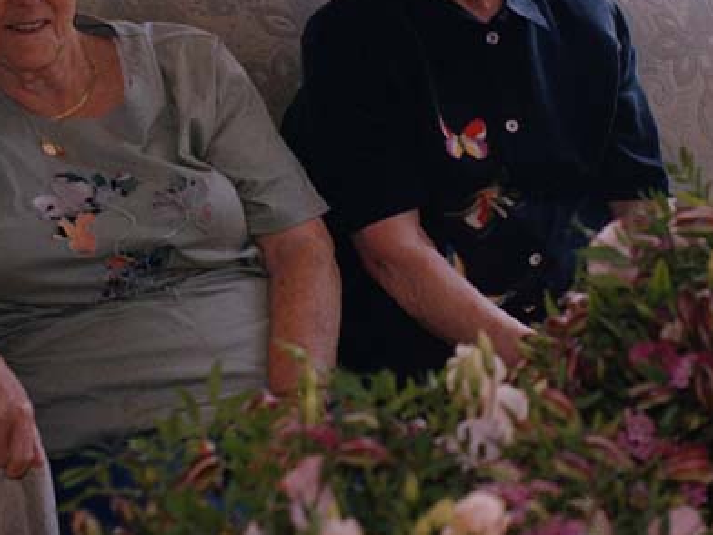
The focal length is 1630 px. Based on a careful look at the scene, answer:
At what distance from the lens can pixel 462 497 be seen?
104cm

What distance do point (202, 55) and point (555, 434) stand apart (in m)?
1.13

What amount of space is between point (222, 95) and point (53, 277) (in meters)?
0.32

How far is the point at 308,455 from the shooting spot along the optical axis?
1030 millimetres

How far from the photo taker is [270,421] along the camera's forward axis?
1082mm

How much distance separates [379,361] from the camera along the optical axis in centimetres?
218

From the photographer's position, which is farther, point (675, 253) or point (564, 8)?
point (564, 8)

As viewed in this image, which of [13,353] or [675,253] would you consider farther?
[13,353]

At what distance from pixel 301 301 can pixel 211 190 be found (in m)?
0.18

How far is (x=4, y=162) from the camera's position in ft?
6.46

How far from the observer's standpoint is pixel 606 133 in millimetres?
2185

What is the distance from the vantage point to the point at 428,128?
2091 millimetres

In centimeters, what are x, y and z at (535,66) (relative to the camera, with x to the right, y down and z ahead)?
(24, -27, 214)

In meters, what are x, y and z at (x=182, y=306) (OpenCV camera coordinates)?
(-0.21, 0.05, 2.01)

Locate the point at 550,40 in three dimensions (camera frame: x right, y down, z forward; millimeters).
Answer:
(259, -304, 2169)

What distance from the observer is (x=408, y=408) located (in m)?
1.13

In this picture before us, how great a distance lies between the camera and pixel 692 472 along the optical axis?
1.10 m

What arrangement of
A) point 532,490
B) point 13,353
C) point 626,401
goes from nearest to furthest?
point 532,490
point 626,401
point 13,353

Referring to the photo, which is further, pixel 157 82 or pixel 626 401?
pixel 157 82

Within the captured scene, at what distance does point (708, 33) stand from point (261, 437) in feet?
5.25

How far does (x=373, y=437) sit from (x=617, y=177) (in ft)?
3.90

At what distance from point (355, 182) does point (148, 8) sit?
0.44 meters

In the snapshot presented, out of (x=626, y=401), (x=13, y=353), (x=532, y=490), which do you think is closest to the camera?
(x=532, y=490)
